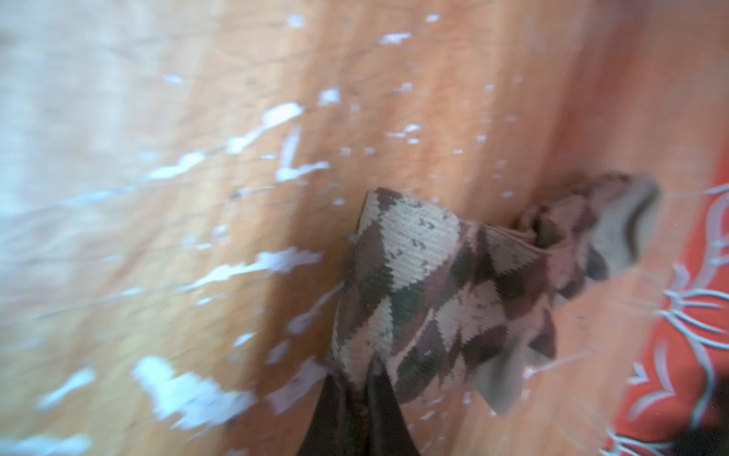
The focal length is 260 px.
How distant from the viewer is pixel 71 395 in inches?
2.55

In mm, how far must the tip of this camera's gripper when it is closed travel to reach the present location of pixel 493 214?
99

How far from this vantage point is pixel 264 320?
85mm

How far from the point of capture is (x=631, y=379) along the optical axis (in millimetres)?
393

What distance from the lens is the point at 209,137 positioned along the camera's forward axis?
0.222 ft

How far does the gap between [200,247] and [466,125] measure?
0.357 ft

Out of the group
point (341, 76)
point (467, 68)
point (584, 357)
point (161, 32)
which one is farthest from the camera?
point (584, 357)

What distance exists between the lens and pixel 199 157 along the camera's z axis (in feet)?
0.222

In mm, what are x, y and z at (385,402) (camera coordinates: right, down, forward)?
(8, 46, 69)

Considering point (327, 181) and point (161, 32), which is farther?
point (327, 181)

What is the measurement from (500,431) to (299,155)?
0.808 ft

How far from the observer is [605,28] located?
0.150 metres

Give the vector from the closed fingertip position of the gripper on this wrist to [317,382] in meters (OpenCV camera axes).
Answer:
(-0.014, 0.009, 0.007)

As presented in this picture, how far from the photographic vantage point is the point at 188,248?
0.232 feet

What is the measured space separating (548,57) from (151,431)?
8.48 inches

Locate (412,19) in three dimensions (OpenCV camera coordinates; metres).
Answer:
(0.019, -0.065, 0.088)

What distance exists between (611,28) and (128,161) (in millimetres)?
246

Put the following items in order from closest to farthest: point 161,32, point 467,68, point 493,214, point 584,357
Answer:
point 161,32, point 467,68, point 493,214, point 584,357

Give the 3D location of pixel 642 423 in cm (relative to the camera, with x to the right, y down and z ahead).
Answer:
(44.2, 29.2, 39.5)

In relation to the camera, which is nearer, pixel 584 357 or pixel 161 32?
pixel 161 32

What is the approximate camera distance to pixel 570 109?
15.0cm

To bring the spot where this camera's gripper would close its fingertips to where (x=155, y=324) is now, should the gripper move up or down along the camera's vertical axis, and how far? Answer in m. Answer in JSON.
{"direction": "up", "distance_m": 0.024}

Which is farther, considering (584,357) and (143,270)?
(584,357)

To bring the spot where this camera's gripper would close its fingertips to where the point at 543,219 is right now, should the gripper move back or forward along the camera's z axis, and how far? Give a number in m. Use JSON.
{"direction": "forward", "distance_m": 0.056}

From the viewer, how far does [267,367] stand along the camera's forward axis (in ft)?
0.294

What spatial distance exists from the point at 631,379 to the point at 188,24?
0.631 meters

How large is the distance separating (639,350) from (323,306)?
1.767 feet
